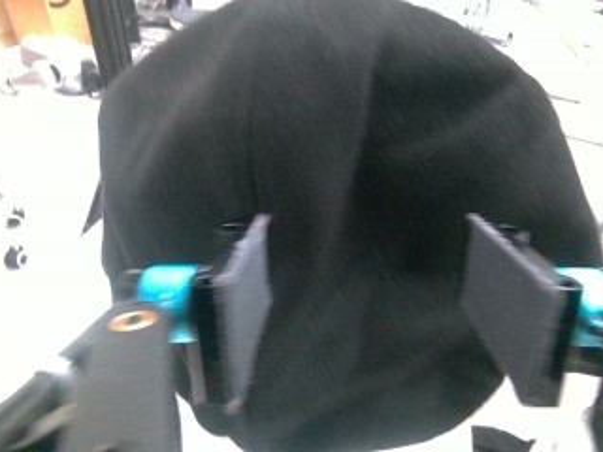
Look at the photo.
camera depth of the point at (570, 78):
10ft
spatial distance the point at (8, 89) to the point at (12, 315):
5ft
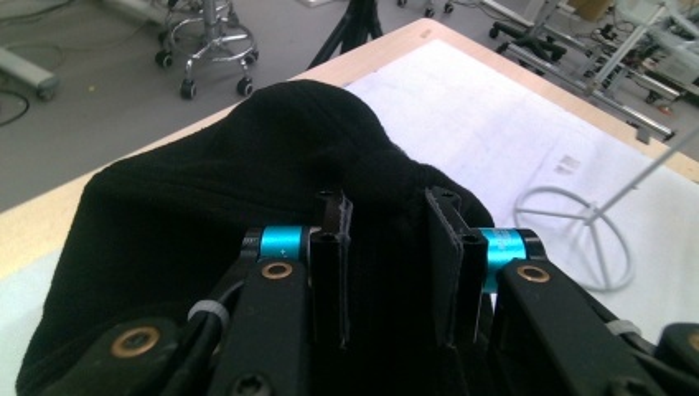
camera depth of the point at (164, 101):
4ft
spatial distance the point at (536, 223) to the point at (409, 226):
1ft
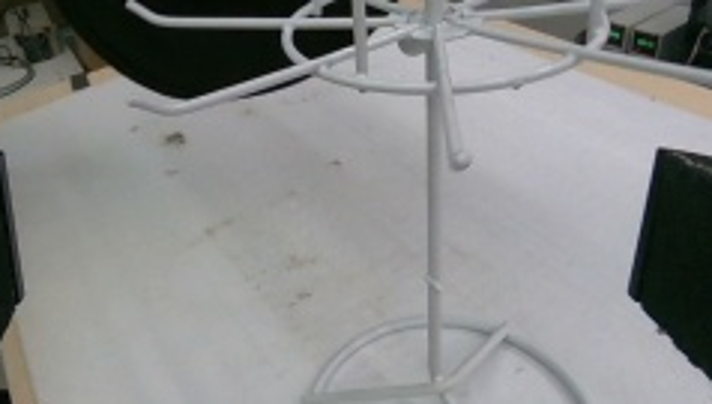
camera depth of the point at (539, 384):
1ft
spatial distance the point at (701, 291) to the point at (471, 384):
1ft
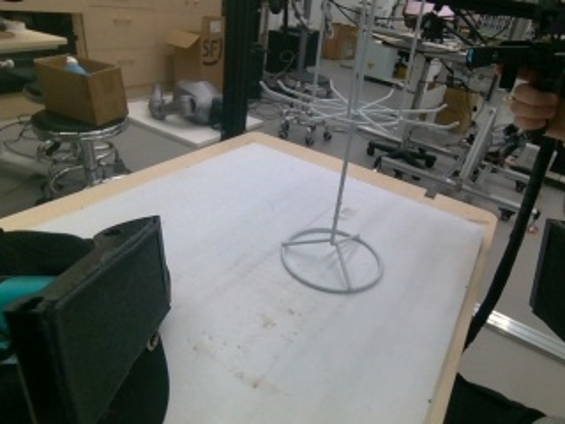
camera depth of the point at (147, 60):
10ft
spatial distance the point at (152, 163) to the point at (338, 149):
4ft
